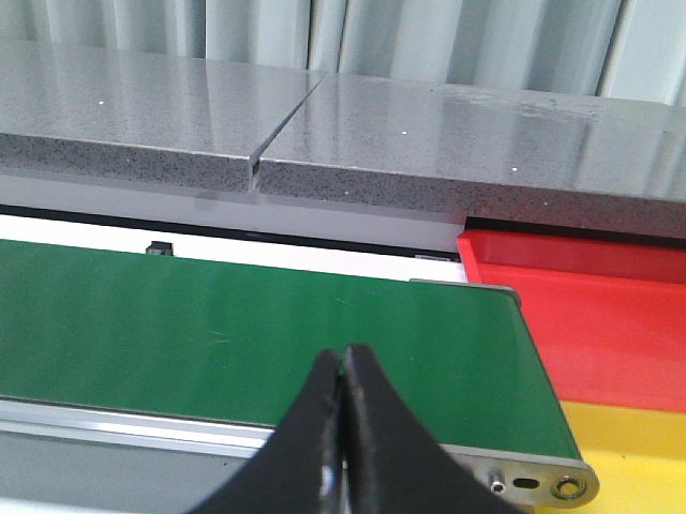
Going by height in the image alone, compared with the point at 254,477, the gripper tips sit higher.
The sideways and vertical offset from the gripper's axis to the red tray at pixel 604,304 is 243 millimetres to the right and 152 millimetres down.
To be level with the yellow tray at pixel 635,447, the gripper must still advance 160 millimetres.
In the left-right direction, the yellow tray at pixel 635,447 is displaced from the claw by 179 millimetres to the right.
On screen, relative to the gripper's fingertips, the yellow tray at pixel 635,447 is lower.
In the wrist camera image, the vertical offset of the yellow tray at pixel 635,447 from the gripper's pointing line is 159 millimetres down.
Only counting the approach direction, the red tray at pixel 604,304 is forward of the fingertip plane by 338 millimetres.
